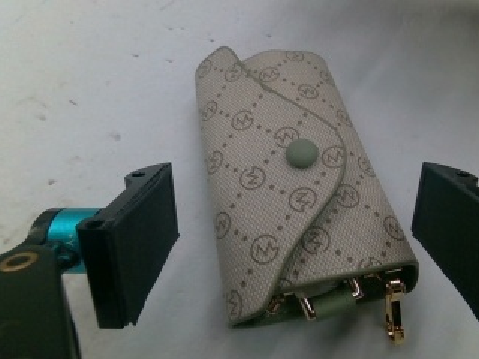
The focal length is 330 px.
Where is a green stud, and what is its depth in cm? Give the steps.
Pixel: (301, 153)
Opposite edges: (290, 164), (312, 142)
Size in pixels = √((312 − 290)² + (164 − 142)²) = 31 px
Actual size ≈ 1.0 cm
Distance = focal length × actual size ÷ size in pixels = 330 × 1.0 ÷ 31 = 10.6 cm
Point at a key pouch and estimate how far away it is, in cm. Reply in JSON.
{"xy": [297, 192], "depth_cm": 10.0}
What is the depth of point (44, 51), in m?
0.173
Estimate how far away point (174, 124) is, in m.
0.152
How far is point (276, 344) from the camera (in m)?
0.106
